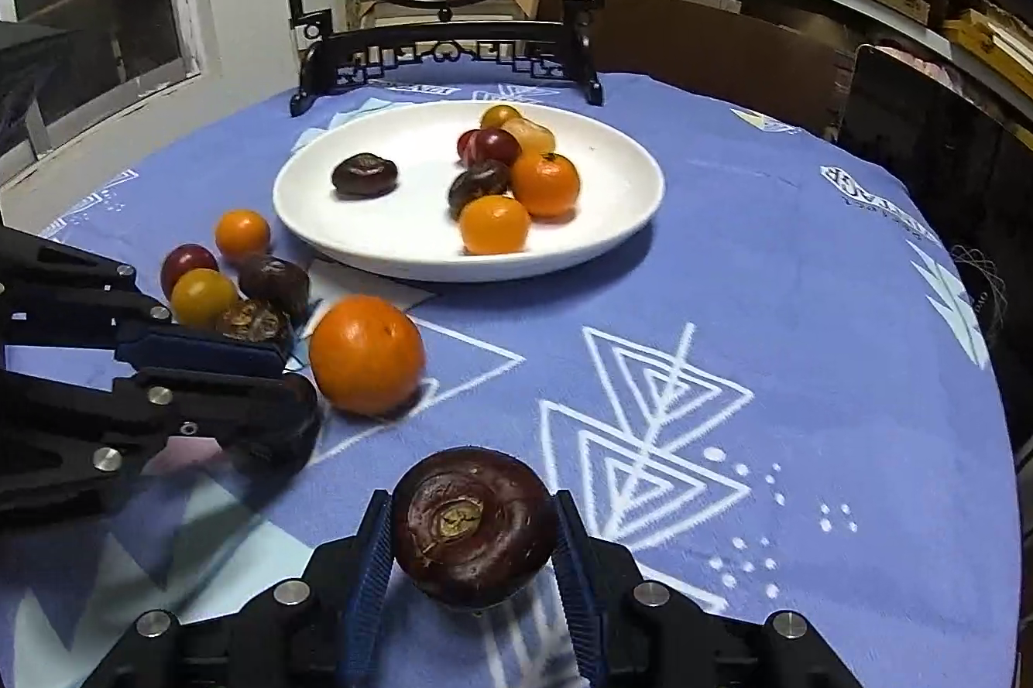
Query: Is the dark brown fruit at 472,528 wider than what fits between fingers that open to 4 inches?
Result: No
Query: Up or down in the image: which way must the dark brown fruit at 472,528 move to reach the white plate at 403,234?
Result: Up
Query: Is the white plate at 403,234 supposed to come closer to the camera or go farther from the camera to get to the orange at 365,354?
Result: Closer
Query: Would carrying the dark brown fruit at 472,528 to the orange at 365,354 move it farther from the camera or closer to the camera?
Result: Farther
Query: camera fixed. does the dark red fruit at 189,255 move left or right to get centred horizontally?
Result: Right
Query: Someone wants to drag the white plate at 403,234 to the dark red fruit at 189,255. Do they drag it right or left in the picture?
Result: Left
Query: Given that the dark brown fruit at 472,528 won't move, must the dark red fruit at 189,255 go left or right to reach it?
Result: Right
